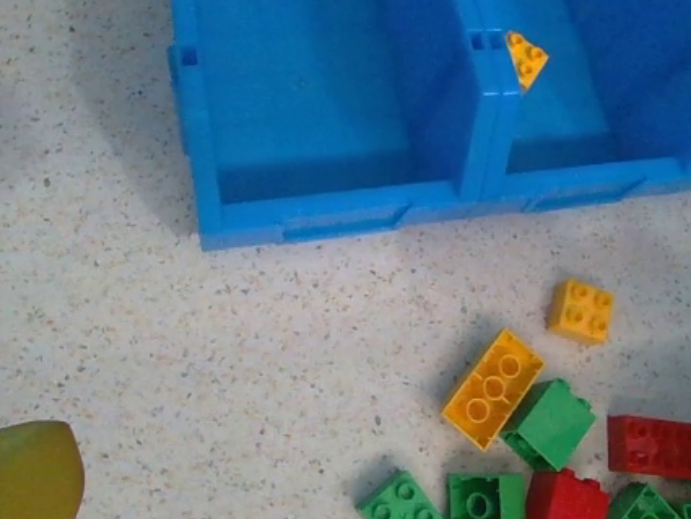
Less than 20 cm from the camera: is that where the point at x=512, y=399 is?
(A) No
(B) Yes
A
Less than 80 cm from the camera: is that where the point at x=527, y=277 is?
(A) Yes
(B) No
A
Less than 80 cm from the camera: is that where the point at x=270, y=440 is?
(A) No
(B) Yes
B
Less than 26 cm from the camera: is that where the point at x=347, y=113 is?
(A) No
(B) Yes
A
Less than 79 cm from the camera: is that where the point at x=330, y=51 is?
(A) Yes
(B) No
A
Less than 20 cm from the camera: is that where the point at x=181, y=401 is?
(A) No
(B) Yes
A
